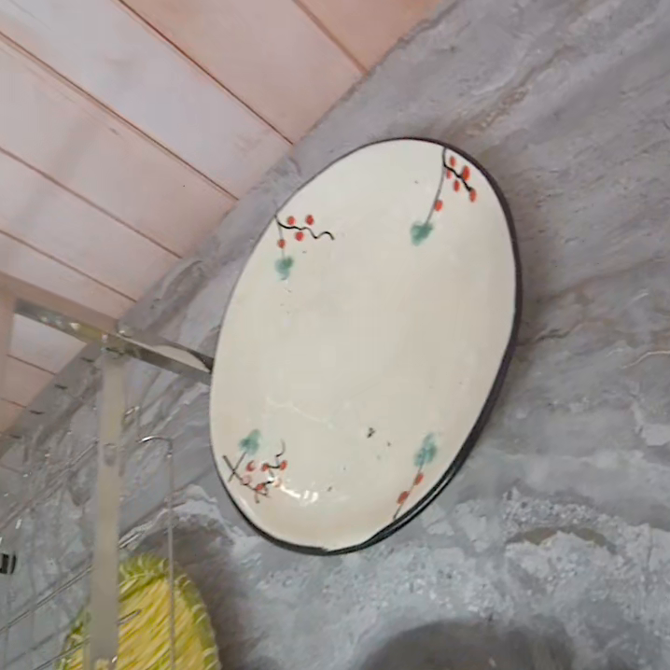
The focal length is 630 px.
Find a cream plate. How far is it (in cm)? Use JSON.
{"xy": [372, 311], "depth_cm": 31.9}
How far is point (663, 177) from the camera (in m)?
0.238
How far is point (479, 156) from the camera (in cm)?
31.0
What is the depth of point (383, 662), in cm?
26.2
